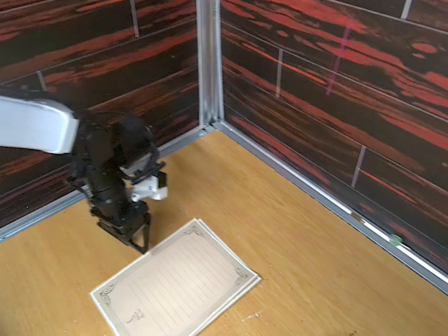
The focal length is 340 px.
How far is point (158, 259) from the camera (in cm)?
67.6
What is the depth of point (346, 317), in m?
0.578
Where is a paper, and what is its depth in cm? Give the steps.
Location: (167, 296)
Edges: (140, 257), (202, 328)
Span in the image = √((202 - 140)² + (328 - 257)²) = 94 px
Real span ≈ 17.9 cm
Depth = focal length × real span / span in the image = 340 × 17.9 / 94 = 64.7 cm
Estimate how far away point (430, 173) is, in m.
0.564
